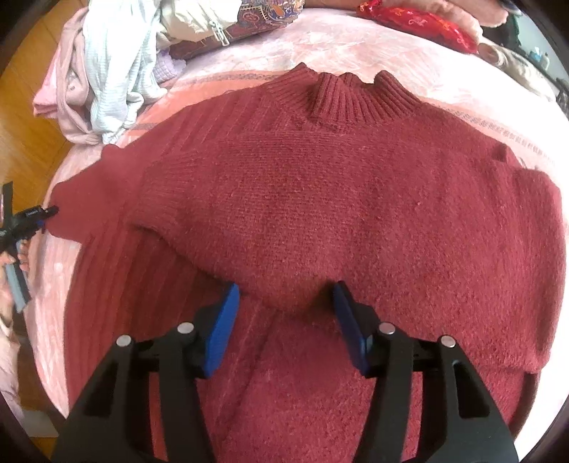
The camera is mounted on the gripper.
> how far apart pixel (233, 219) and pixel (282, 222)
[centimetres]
3.5 cm
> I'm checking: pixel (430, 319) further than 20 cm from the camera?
No
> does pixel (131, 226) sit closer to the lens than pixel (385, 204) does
No
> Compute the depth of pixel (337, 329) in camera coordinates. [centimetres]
11.4 cm
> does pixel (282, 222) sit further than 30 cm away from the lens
No
